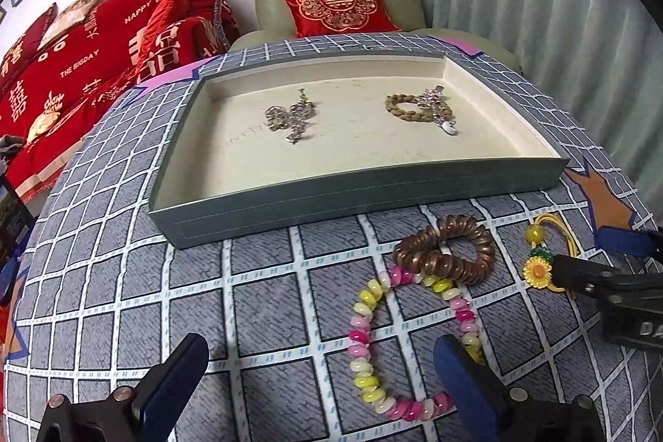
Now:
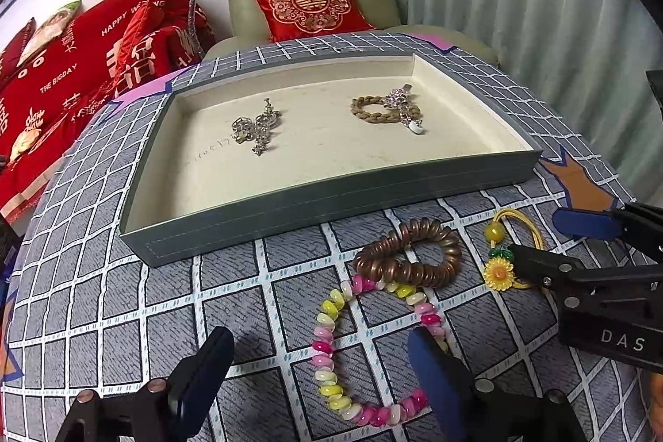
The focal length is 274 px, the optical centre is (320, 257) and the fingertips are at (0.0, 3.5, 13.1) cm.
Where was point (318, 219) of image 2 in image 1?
[355, 209]
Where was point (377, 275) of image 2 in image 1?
[417, 267]
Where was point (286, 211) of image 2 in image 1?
[322, 199]
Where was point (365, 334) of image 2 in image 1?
[401, 327]
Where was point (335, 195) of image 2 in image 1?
[371, 187]
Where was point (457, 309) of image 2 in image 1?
[488, 307]
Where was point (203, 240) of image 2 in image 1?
[235, 223]
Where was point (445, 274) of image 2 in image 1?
[481, 271]
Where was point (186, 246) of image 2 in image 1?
[217, 229]
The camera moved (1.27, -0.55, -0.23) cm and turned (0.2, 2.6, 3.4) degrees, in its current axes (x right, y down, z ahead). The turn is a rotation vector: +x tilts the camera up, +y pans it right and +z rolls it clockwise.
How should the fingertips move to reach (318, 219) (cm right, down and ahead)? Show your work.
Match in image 1: (355, 209)
Lens distortion: small
Without the rotation = (355, 209) rotated by (-0.2, -2.6, -3.4) degrees = (340, 209)
Disparity in x = 340 − 318 = 22 px
Pixels from centre = 340 − 320 = 20 px
Depth = (focal length × move right − pixels from centre × move ahead) ÷ disparity = (274 × 1.27 − 20 × (-0.23)) ÷ 22 = (347.98 − (-4.6)) ÷ 22 = 352.58 ÷ 22 = 16.0 cm
Right of the camera = (x − centre x) × depth ÷ focal length = (318 − 320) × 16.0 ÷ 274 = -0.1 cm
Down from the camera = (y − centre y) × depth ÷ focal length = (219 − 257) × 16.0 ÷ 274 = -2.2 cm
From the fingertips = (right, down, depth) − fingertips = (-0.1, -2.2, 16.0) − (0.0, 3.5, 13.1) = (-0.1, -5.7, 2.9) cm
Would closing now pinch that exact spot? no
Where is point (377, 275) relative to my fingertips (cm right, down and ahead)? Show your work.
Match in image 1: (417, 267)
Lens distortion: too large to triangulate
Depth by eye ≈ 12.5 cm
Right of the camera = (x − centre x) × depth ÷ focal length = (377 − 320) × 12.5 ÷ 274 = 2.6 cm
Down from the camera = (y − centre y) × depth ÷ focal length = (275 − 257) × 12.5 ÷ 274 = 0.8 cm
From the fingertips = (right, down, depth) − fingertips = (2.6, 0.8, 12.5) − (0.0, 3.5, 13.1) = (2.6, -2.7, -0.6) cm
Would closing now pinch that exact spot? no
